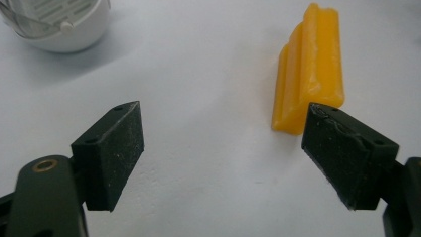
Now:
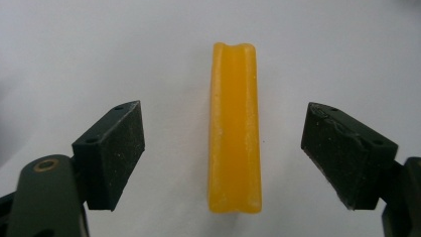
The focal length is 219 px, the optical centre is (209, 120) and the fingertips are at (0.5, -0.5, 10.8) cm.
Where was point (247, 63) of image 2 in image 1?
[333, 27]
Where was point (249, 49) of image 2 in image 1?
[334, 16]
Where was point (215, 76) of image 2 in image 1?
[309, 34]
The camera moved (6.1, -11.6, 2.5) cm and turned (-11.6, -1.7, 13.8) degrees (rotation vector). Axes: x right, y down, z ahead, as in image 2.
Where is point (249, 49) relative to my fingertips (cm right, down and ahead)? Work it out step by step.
Match in image 1: (334, 16)
Lens distortion: small
Corrected for the turn = (334, 16) rotated by (11.6, 1.7, -13.8) degrees = (323, -82)
Parallax in y = -82 - 49 = -131 px
Pixels from centre = -82 - 120 = -202 px
Depth = (focal length · move down - pixels from centre · move ahead) / parallax = (219 · (-11.6) - (-202) · 2.5) / (-131) = (-2540.4 - (-505)) / (-131) = -2035.4 / (-131) = 15.5 cm
Right of the camera = (x - centre x) · depth / focal length = (249 - 209) · 15.5 / 219 = 2.8 cm
Down from the camera = (y - centre y) · depth / focal length = (49 - 120) · 15.5 / 219 = -5.0 cm
Offset = (right, down, depth) - fingertips = (2.8, -5.0, 15.5) - (0.5, -0.5, 10.8) = (2.3, -4.5, 4.7) cm
If I closed now, would that point be between the fingertips? no
